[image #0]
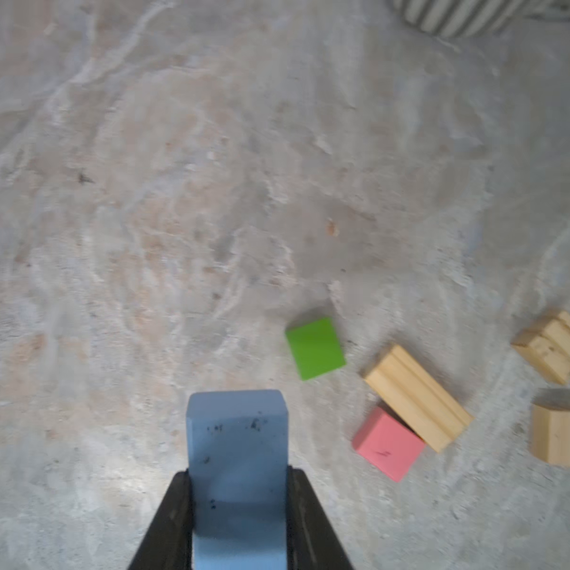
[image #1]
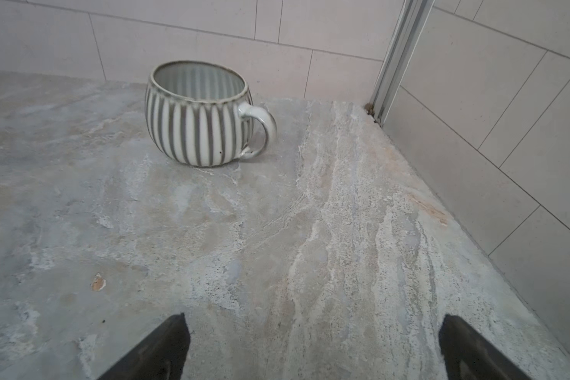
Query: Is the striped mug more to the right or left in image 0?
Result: right
